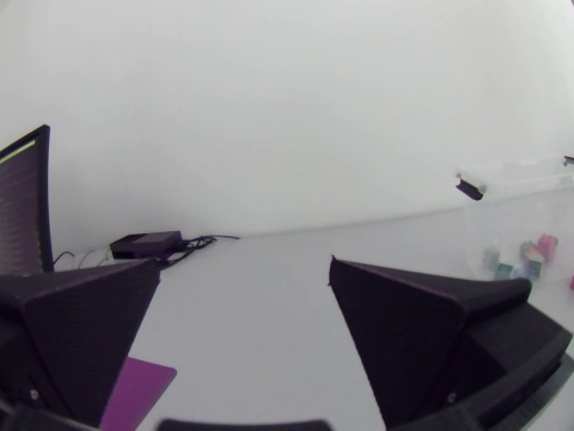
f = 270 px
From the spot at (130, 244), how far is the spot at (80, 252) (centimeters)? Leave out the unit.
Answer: 42.0
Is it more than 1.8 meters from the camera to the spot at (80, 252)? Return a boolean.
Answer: false
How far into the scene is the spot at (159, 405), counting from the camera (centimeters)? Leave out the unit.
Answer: 23.8
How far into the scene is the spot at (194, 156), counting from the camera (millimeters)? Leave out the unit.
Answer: 805
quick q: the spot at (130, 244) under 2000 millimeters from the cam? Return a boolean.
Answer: true
